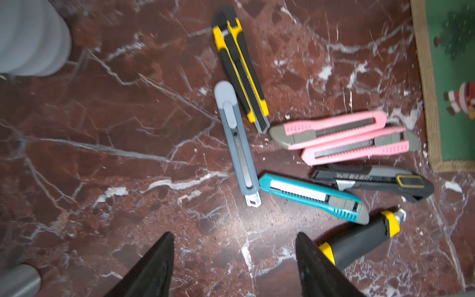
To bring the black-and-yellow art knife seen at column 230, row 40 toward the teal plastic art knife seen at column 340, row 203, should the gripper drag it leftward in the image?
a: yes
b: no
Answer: b
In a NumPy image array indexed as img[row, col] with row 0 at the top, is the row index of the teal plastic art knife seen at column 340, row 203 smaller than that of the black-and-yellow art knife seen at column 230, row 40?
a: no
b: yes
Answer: a
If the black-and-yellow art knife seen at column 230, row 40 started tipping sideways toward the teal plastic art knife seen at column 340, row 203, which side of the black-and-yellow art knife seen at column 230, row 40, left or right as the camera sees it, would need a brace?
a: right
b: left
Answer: a
